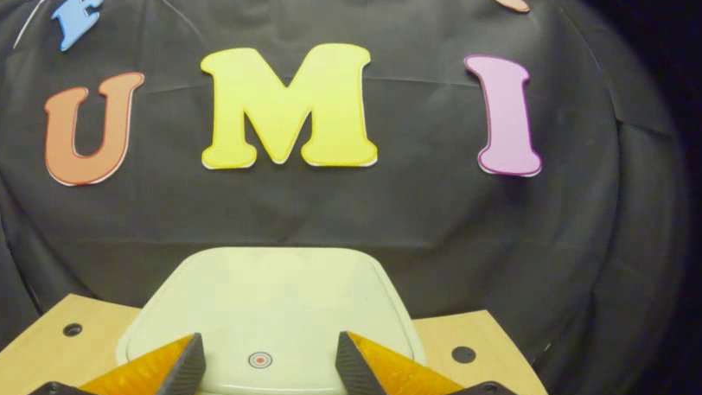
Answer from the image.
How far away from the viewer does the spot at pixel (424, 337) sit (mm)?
517 mm
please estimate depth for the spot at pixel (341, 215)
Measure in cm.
55.0 cm
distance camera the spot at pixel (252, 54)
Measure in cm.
47.9 cm
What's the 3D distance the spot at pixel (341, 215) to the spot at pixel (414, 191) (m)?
0.159 m
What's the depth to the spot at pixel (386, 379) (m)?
0.096 m
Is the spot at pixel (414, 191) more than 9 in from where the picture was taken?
yep
